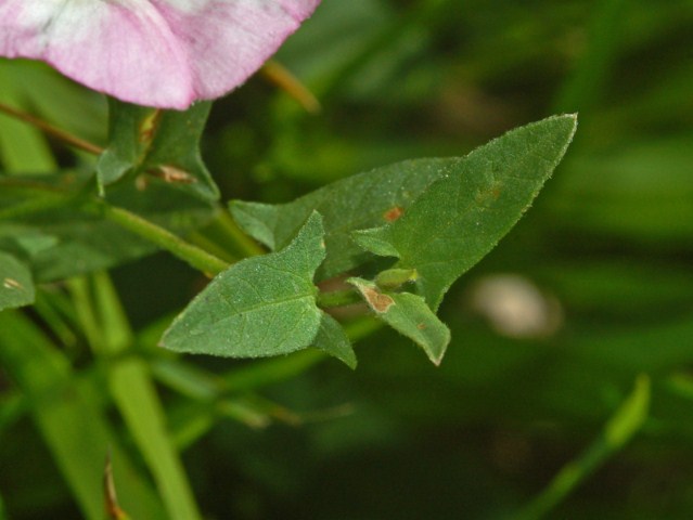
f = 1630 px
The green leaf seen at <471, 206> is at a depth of 16.5 centimeters.
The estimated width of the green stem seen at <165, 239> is 0.2 centimeters.
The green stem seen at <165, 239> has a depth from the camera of 17.8 centimeters.
